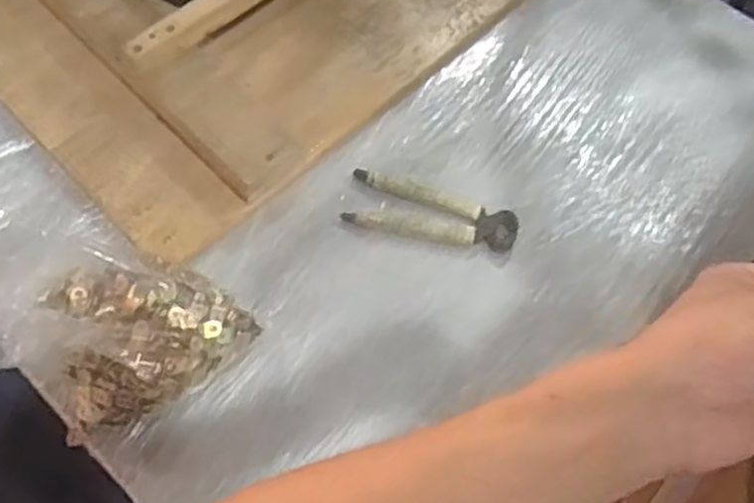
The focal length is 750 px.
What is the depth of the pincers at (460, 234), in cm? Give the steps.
Edge pixels: (352, 178), (518, 217)
Physical size ≈ 19.7 cm
Apparent size = √((518 − 352)² + (217 − 178)²) = 171 px
Depth = focal length × physical size ÷ apparent size = 750 × 19.7 ÷ 171 = 86.4 cm
